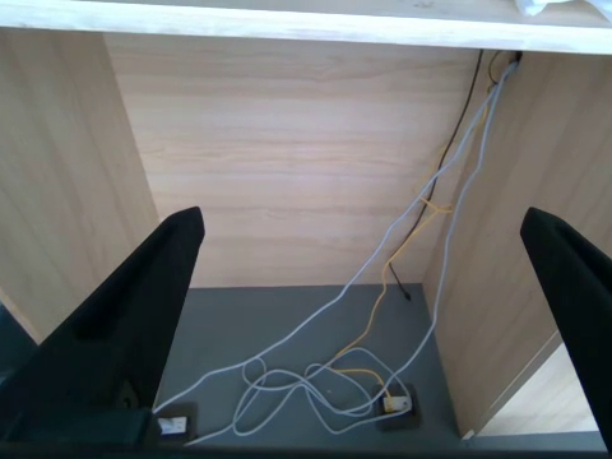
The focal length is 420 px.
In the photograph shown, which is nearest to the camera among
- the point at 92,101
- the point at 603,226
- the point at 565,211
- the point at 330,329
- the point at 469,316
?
the point at 603,226

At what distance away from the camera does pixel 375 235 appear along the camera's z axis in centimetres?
114.8

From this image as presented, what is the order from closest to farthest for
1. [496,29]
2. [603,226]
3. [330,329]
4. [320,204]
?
[496,29] < [603,226] < [320,204] < [330,329]

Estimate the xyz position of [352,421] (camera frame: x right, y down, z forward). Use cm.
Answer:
(11.7, 46.9, 104.1)

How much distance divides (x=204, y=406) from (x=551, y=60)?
3.376 feet

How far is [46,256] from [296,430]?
68.7 cm

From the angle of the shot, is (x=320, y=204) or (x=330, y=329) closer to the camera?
(x=320, y=204)

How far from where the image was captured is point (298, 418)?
1046 millimetres

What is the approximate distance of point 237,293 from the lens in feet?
4.168

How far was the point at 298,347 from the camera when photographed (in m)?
1.161

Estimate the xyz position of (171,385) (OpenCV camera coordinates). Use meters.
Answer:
(-0.330, 0.390, 1.098)

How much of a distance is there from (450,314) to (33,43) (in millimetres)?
981

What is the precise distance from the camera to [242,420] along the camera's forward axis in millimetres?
1047

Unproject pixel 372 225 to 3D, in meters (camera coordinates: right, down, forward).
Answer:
(0.180, -0.010, 1.124)

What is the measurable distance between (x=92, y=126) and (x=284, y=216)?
0.482 metres

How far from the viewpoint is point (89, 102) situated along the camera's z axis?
0.733m

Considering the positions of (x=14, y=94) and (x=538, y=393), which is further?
(x=538, y=393)

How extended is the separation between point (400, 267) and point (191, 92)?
724mm

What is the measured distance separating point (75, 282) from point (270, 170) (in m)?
0.458

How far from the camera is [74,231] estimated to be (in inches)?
27.29

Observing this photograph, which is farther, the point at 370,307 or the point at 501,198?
the point at 370,307

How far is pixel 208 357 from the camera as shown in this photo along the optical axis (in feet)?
3.761

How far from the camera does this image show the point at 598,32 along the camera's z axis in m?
0.292
